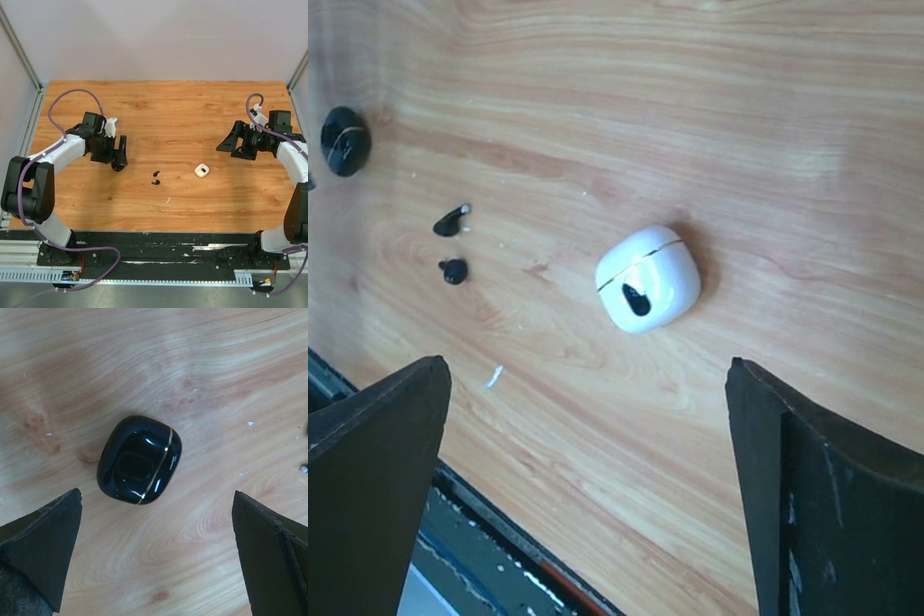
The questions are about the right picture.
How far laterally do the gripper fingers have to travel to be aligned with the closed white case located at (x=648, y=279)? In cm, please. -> Right 2.7 centimeters.
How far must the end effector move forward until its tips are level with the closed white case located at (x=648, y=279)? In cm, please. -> Around 8.9 centimeters.
